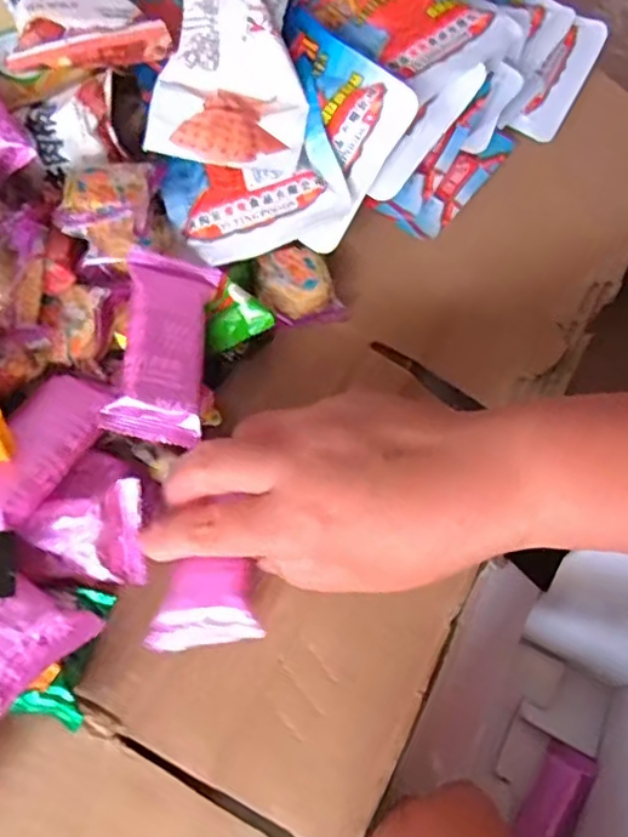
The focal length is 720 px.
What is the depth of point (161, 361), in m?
0.335
